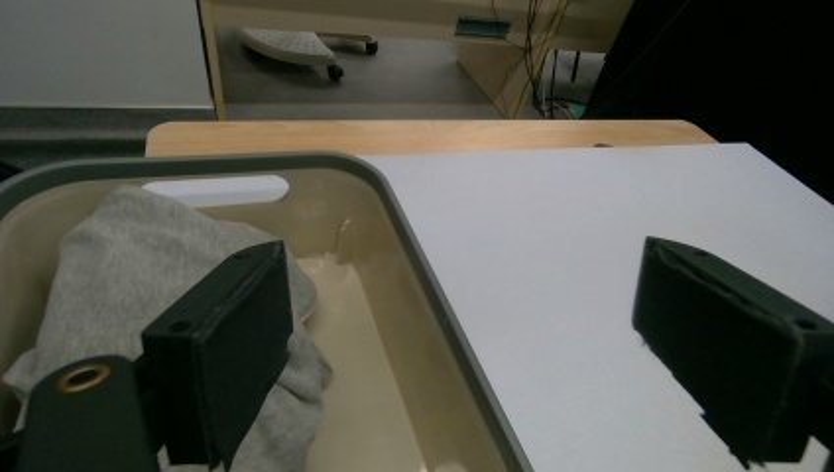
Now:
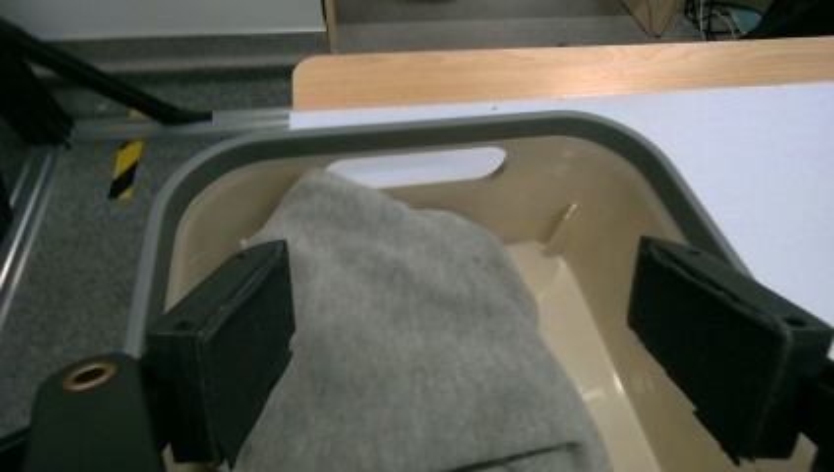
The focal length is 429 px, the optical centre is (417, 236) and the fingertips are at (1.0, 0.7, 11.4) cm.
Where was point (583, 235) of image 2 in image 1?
[358, 244]
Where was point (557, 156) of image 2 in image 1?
[325, 183]
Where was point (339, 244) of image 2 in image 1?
[134, 231]
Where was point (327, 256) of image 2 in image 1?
[124, 238]
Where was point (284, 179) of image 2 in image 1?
[102, 194]
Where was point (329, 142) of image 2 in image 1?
[141, 167]
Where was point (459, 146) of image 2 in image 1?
[245, 173]
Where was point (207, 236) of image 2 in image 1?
[28, 240]
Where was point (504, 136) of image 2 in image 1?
[281, 167]
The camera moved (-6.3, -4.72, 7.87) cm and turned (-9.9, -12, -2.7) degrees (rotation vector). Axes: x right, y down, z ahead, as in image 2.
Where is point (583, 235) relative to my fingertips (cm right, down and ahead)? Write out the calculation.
Same point in image 1: (358, 244)
Lens distortion: small
Without the rotation = (358, 244) rotated by (9.9, 12, 2.7) degrees = (450, 169)
Disparity in x = 450 - 583 = -133 px
Pixels from centre = 450 - 417 = 33 px
Depth = (focal length × move right - pixels from centre × move ahead) / disparity = (429 × (-6.3) - 33 × 7.87) / (-133) = (-2702.7 - 259.71) / (-133) = -2962.41 / (-133) = 22.3 cm
Right of the camera = (x - centre x) × depth / focal length = (583 - 417) × 22.3 / 429 = 8.6 cm
Down from the camera = (y - centre y) × depth / focal length = (235 - 236) × 22.3 / 429 = -0.1 cm
From the fingertips = (right, down, depth) - fingertips = (8.6, -0.1, 22.3) - (1.0, 0.7, 11.4) = (7.6, -0.8, 10.9) cm
Between the fingers? no
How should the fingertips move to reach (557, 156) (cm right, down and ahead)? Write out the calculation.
Same point in image 1: (325, 183)
Lens distortion: small
Without the rotation = (325, 183) rotated by (9.9, 12, 2.7) degrees = (419, 105)
Disparity in x = 419 - 557 = -138 px
Pixels from centre = 419 - 417 = 2 px
Depth = (focal length × move right - pixels from centre × move ahead) / disparity = (429 × (-6.3) - 2 × 7.87) / (-138) = (-2702.7 - 15.74) / (-138) = -2718.44 / (-138) = 19.7 cm
Right of the camera = (x - centre x) × depth / focal length = (557 - 417) × 19.7 / 429 = 6.4 cm
Down from the camera = (y - centre y) × depth / focal length = (156 - 236) × 19.7 / 429 = -3.7 cm
From the fingertips = (right, down, depth) - fingertips = (6.4, -3.7, 19.7) - (1.0, 0.7, 11.4) = (5.4, -4.4, 8.3) cm
Between the fingers? no
